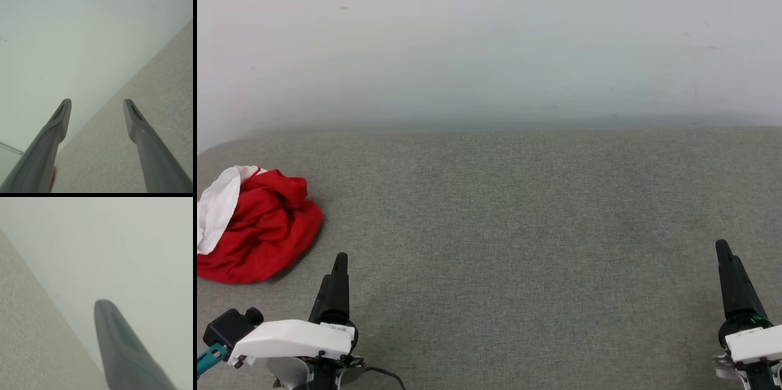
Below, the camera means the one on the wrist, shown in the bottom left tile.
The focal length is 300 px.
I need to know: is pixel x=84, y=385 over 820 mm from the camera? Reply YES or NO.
NO
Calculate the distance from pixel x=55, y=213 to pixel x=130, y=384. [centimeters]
Around 55.1 cm.
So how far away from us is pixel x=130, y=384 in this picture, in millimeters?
Depth: 78 mm.
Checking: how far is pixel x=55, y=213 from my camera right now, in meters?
Roughly 0.590 m.
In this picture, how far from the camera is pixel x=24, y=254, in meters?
0.634 m or so.
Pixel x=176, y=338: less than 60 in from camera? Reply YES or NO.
YES
